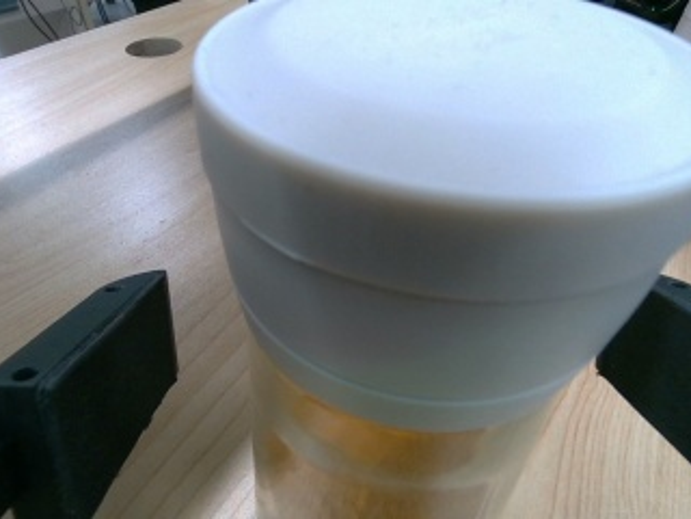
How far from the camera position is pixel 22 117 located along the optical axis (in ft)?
0.92

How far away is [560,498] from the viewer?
0.14 m

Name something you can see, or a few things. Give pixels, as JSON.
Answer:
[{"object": "white lid", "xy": [463, 139]}]

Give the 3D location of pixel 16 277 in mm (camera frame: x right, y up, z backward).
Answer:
(-136, -8, -190)

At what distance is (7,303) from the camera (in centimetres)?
18.0

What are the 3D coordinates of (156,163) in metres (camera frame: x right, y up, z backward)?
(-0.102, 0.052, -0.251)

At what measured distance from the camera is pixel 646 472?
0.14 m

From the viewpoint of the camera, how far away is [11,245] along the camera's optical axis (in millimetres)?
203

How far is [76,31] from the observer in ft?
4.46

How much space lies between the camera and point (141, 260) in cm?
19.8

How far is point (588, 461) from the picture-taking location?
14.3 cm
